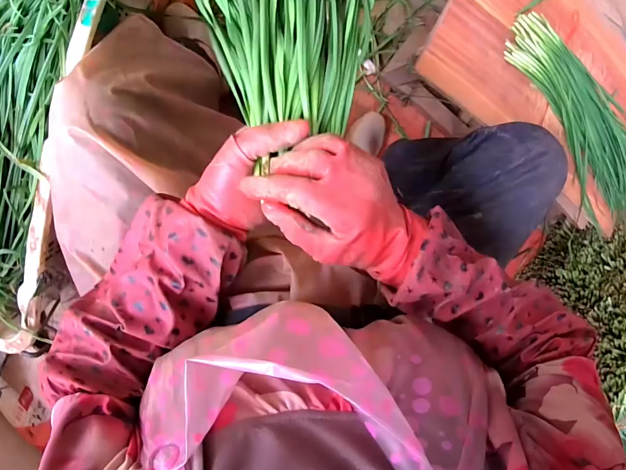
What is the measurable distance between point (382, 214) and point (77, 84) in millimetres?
330

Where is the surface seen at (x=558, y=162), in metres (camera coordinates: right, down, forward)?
(0.319, -0.084, 0.437)

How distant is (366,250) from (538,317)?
19.4 centimetres

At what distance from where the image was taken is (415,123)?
0.832 metres

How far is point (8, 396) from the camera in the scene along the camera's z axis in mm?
617

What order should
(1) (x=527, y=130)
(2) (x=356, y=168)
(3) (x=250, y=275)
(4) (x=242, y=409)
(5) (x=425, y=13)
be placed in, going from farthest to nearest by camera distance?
(5) (x=425, y=13)
(1) (x=527, y=130)
(3) (x=250, y=275)
(2) (x=356, y=168)
(4) (x=242, y=409)

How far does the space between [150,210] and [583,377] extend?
405 mm

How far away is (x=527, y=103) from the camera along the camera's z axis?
56.1cm

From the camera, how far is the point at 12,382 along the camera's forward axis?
0.614 m

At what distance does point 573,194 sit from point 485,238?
0.311 m

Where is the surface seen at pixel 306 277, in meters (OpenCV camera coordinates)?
(-0.006, 0.040, 0.368)

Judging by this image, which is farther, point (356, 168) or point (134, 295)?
point (134, 295)

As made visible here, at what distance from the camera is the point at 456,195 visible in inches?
18.35

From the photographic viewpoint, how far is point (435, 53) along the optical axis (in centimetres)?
51.3

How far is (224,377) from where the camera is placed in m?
0.214

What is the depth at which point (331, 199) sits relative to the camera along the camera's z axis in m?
0.271

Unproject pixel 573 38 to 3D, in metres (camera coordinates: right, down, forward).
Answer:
(0.489, -0.344, 0.551)

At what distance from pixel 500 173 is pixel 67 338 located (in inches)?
20.02

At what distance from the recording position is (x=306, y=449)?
0.203 metres

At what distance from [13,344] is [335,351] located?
1.648ft

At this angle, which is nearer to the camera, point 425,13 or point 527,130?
point 527,130

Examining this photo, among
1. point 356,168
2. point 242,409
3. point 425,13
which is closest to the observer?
point 242,409

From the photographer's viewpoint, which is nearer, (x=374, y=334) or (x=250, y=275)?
(x=374, y=334)
